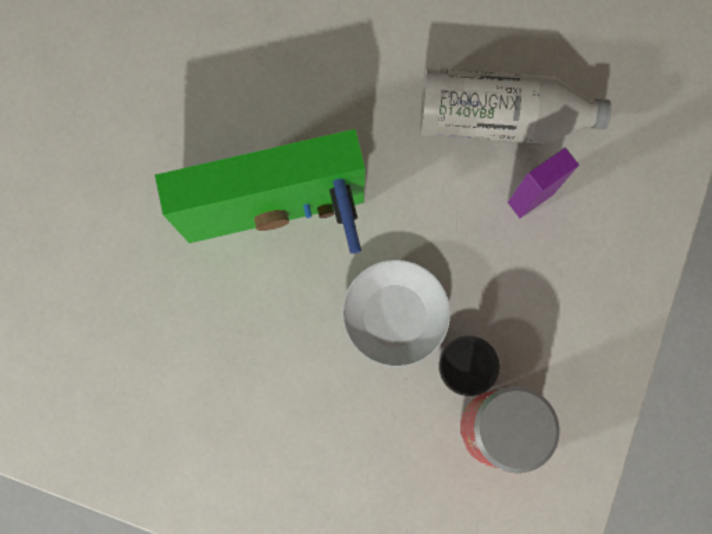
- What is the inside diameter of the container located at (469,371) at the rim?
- 54 mm.
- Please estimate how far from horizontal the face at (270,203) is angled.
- 90°.
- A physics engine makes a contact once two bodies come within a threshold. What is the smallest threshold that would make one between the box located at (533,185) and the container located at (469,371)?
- 134 mm.
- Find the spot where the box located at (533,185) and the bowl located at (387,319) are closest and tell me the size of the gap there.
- 112 mm.
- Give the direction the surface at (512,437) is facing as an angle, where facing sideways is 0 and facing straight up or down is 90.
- 90°.
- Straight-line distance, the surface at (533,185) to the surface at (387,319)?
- 196 mm.
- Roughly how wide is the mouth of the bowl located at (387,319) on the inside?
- 103 mm.
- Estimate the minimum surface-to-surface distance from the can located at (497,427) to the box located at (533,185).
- 178 mm.
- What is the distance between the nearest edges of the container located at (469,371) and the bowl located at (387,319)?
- 6 mm.
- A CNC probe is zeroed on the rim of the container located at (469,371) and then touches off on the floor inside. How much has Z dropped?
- 20 mm.
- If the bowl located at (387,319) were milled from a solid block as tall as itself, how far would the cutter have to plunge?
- 23 mm.
